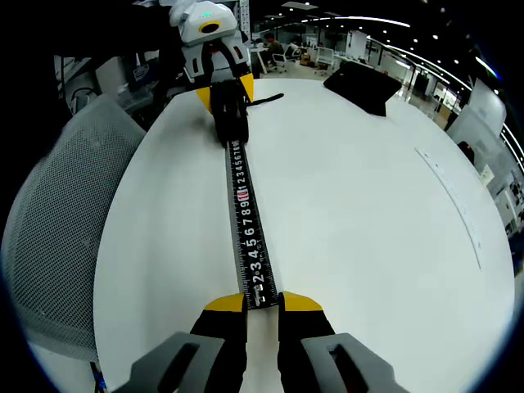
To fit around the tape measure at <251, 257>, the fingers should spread 0.025 m.
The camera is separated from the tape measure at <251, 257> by 0.133 m.
